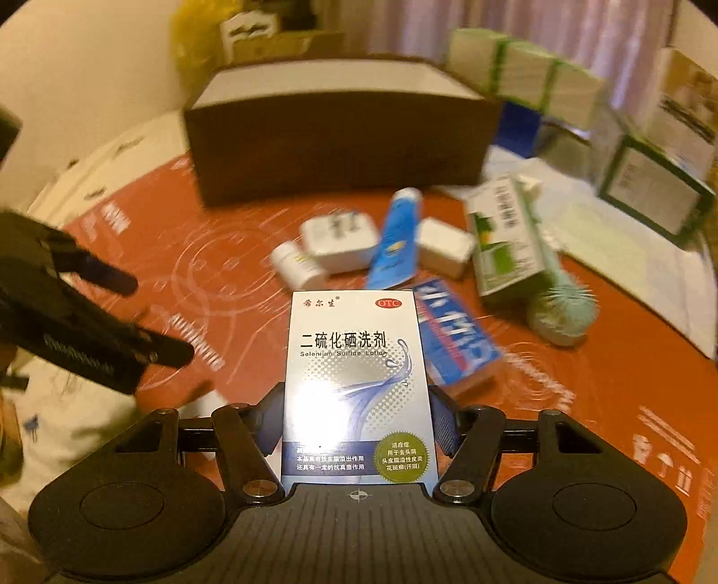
Which has the lower depth value, pixel [425, 558] or the brown box @ [341, 135]?
=> Pixel [425, 558]
Find a blue tube. Give the pixel, then the depth in inches.
=> [395, 243], 11 in
Give a pixel on the pale green brush, and its distance along the optical axis in inches.
=> [563, 315], 9 in
Could you estimate how far pixel [379, 273] is from the camera? A rough figure will do.
=> Approximately 10 in
